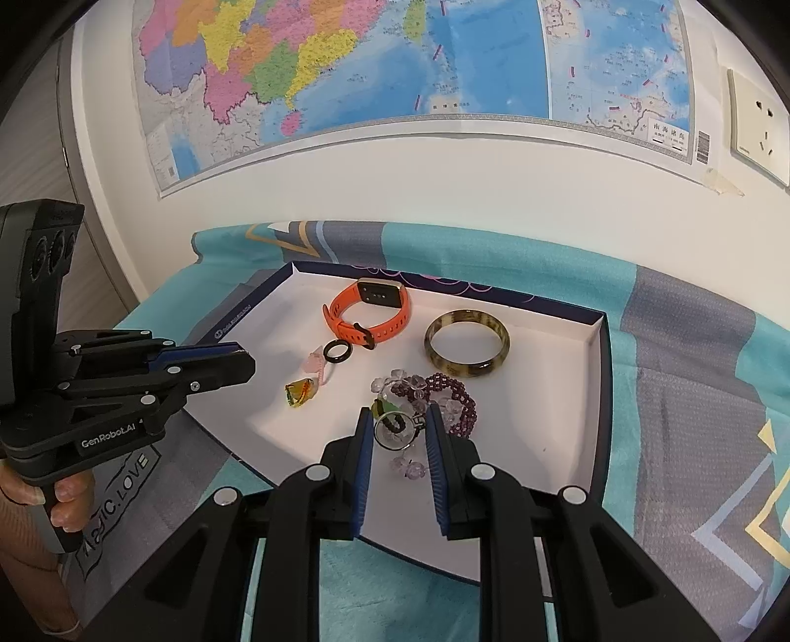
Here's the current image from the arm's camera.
What is the Euclidean distance between the orange watch at 369,291 and the pink charm at 314,364?
A: 12 cm B: 8 cm
Answer: B
Is the orange watch at 369,291 small enough across to fit a 9 cm opening?
A: No B: Yes
Answer: B
Which of the orange watch at 369,291 and the pink charm at 314,364 is at the front, depth-wise?
A: the pink charm B: the orange watch
Answer: A
